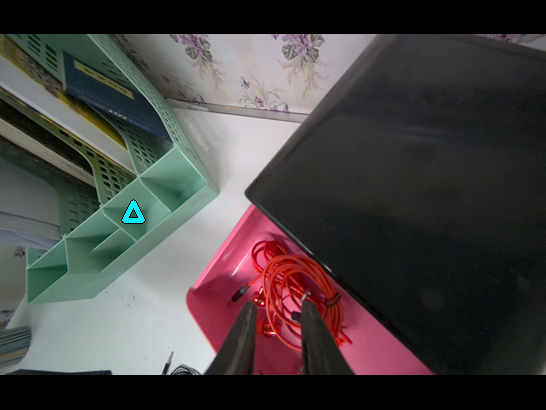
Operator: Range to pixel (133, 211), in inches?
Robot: I'd estimate 14.2 in.
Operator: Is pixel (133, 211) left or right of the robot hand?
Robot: From what I can see, left.
